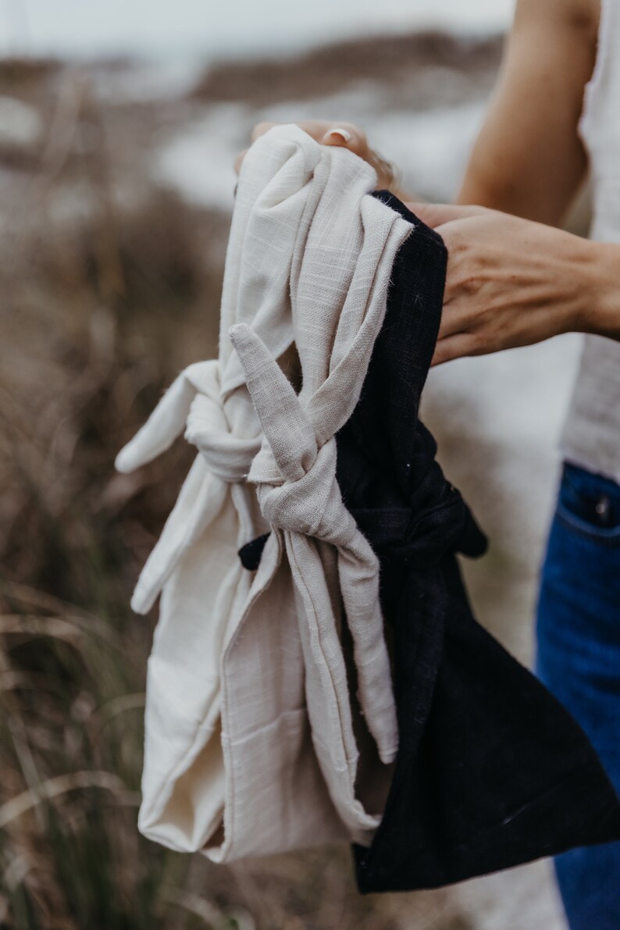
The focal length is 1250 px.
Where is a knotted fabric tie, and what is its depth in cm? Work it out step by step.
Pixel: (318, 517)
Edge pixels: (244, 327), (393, 755)
Size in the image = sqrt((393 - 244)**2 + (755 - 327)**2) = 453 px
True size ~ 28.0 cm
Depth = focal length * true size / size in the image = 1250 * 28.0 / 453 = 77.3 cm
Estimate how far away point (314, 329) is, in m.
0.787
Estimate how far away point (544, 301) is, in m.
0.836
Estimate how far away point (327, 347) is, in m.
0.791
